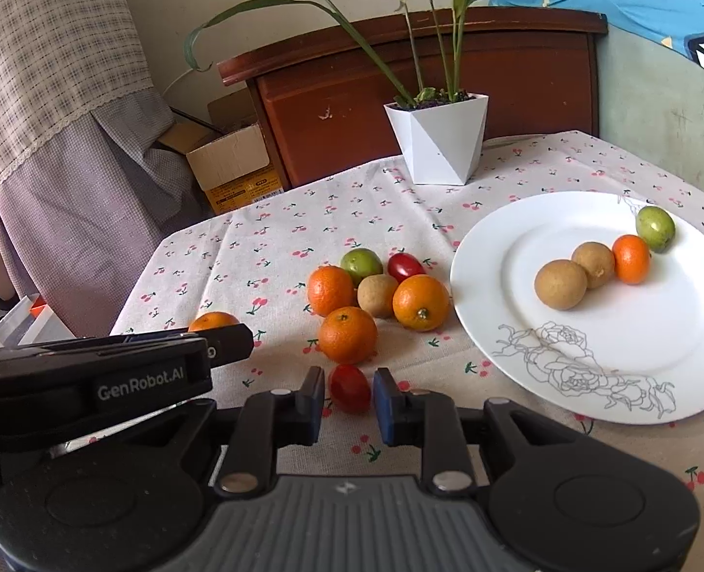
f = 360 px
Looking at the spot at pixel (317, 277) and the spot at pixel (316, 138), the one further back is the spot at pixel (316, 138).
The camera is separated from the spot at pixel (552, 467) by 5.5 cm.
Along the camera's viewing axis, the spot at pixel (642, 183) is 26.3 cm out.
The distance between the lens and the spot at pixel (282, 32) is 62.4 cm.
